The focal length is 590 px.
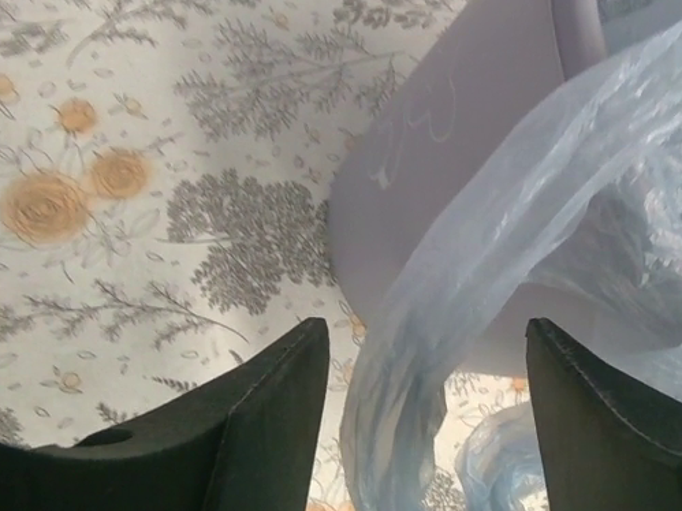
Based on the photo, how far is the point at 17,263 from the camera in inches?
13.13

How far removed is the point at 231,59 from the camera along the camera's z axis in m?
0.393

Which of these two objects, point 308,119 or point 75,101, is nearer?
point 75,101

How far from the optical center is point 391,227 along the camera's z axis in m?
0.292

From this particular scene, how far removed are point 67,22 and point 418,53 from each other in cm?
23.0

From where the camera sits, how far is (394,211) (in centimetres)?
28.6

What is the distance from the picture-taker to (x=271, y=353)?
0.391 ft

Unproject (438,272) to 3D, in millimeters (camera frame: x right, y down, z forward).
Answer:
(22, 4, 134)

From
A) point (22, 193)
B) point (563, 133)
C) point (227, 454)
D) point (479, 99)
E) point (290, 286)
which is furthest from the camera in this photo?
point (290, 286)

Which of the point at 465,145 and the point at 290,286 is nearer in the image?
the point at 465,145

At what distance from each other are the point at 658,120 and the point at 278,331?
27.9 cm

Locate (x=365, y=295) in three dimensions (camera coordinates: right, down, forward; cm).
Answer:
(1.6, 2.4, 35.6)

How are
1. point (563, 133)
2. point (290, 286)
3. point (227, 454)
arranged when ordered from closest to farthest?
1. point (227, 454)
2. point (563, 133)
3. point (290, 286)

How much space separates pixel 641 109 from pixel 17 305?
1.032ft

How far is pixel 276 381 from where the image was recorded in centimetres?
10.3

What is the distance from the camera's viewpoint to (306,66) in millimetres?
410

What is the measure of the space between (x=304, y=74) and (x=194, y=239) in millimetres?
136

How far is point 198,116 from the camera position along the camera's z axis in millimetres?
380

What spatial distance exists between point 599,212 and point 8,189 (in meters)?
0.310

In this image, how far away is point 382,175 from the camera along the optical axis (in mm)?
298

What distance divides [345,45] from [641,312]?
333 millimetres

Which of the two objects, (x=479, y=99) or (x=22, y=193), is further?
(x=22, y=193)

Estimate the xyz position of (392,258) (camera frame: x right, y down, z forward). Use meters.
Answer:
(0.027, 0.002, 0.300)
